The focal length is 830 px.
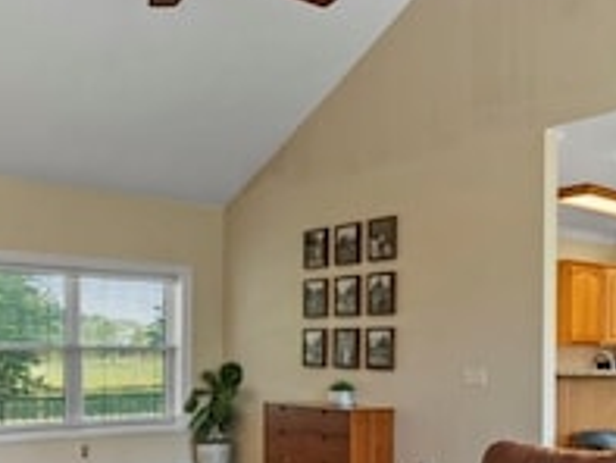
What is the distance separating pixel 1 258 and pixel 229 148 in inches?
80.7

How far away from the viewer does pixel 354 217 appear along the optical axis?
21.8 feet

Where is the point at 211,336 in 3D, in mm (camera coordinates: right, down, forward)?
(-858, 1043, 8515)

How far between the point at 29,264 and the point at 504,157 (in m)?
4.50

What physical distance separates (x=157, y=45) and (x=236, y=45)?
20.1 inches

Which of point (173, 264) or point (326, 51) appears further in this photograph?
point (173, 264)

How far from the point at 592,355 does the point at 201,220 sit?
4.39 meters

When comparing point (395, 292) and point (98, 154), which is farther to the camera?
point (98, 154)

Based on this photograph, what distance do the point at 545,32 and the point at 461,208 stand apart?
1.24 m

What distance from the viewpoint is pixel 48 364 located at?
798cm

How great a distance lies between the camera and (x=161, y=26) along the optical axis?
6166 mm

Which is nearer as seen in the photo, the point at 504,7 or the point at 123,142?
the point at 504,7

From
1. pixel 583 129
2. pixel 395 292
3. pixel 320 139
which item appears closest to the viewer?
pixel 583 129

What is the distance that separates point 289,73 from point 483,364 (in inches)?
111

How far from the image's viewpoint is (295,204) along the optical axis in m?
7.54

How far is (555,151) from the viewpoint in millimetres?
4831

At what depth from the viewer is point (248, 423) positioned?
8.01m

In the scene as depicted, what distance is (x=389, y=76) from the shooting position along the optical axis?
6.31m

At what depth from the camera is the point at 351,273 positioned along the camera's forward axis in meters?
6.63

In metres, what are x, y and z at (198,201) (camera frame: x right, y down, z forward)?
(-0.94, -0.24, 8.57)

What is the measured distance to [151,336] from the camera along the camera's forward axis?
8418mm

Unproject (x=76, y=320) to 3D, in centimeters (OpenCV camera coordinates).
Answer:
(-194, 84, 811)

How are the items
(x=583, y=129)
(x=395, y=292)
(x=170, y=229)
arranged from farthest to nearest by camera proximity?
(x=170, y=229) → (x=395, y=292) → (x=583, y=129)
